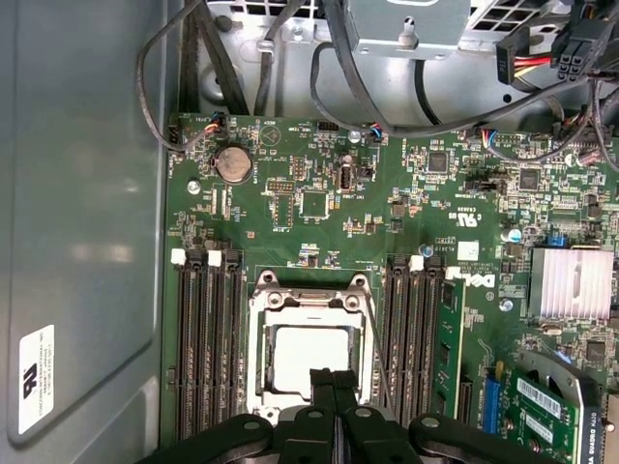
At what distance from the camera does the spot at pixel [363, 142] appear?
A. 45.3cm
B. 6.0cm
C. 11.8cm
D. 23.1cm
D
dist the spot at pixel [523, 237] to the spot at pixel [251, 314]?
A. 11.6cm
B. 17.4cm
B
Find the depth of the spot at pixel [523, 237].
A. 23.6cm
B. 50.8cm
A
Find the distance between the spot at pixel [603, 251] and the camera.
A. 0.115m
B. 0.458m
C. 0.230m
C
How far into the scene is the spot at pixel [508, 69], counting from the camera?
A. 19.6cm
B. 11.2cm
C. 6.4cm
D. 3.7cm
A
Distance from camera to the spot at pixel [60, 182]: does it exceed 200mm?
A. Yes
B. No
B
